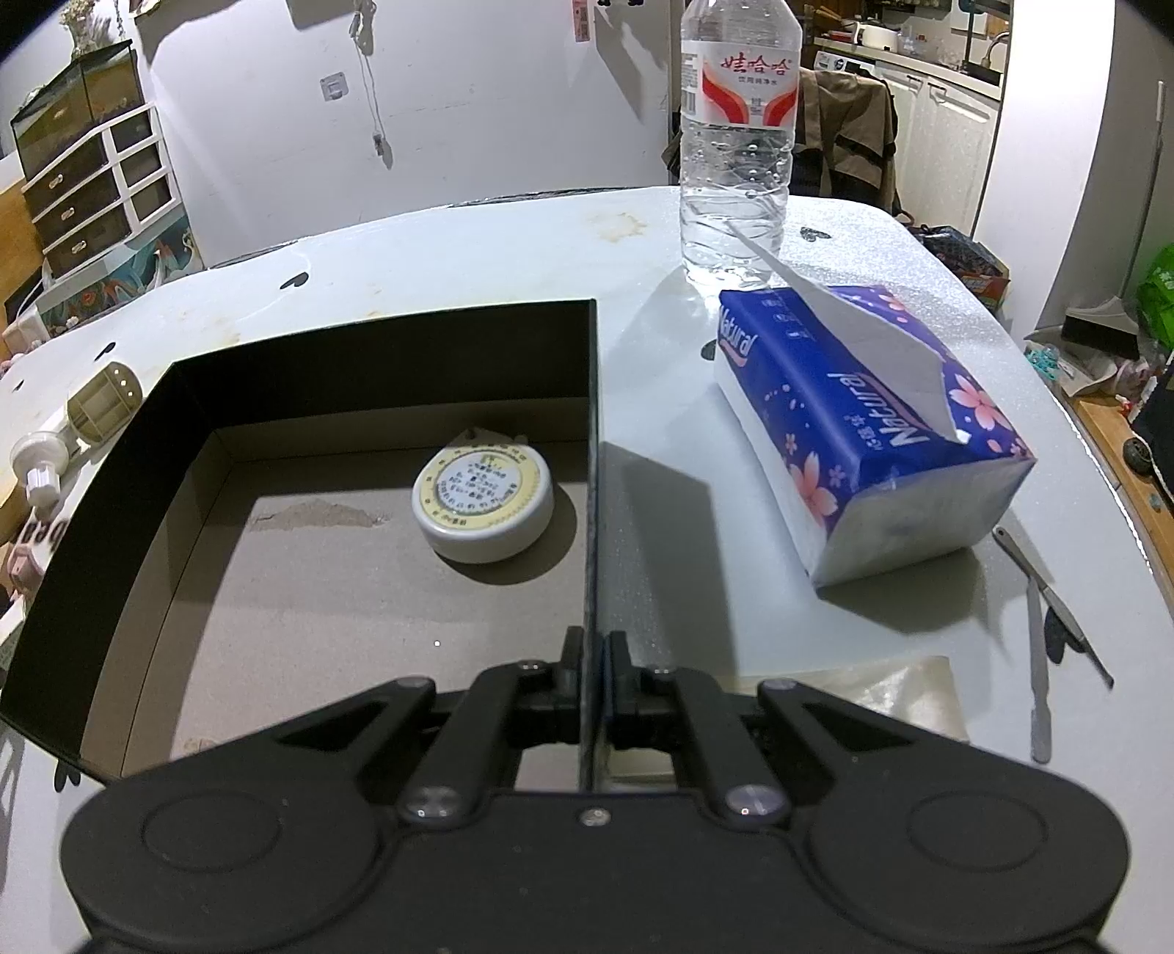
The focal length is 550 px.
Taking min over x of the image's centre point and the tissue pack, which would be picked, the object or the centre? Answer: the centre
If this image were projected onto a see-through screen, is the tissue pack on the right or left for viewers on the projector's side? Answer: right
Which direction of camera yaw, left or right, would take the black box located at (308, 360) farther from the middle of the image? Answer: right
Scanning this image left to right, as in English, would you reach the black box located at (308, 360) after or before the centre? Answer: before
